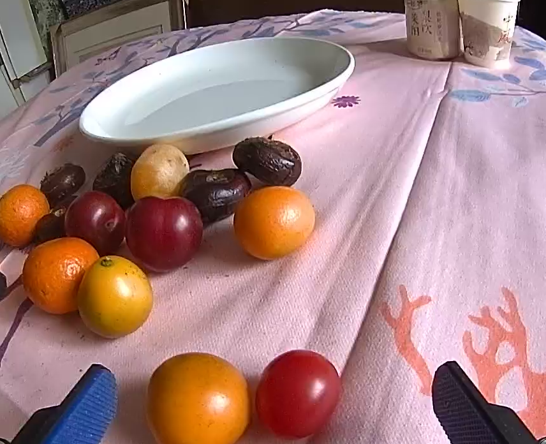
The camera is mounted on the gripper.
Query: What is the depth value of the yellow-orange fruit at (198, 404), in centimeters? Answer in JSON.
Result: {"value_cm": 10.9}
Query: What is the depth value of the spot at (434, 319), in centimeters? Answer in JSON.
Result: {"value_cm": 14.9}
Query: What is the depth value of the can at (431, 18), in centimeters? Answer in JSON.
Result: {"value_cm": 36.4}
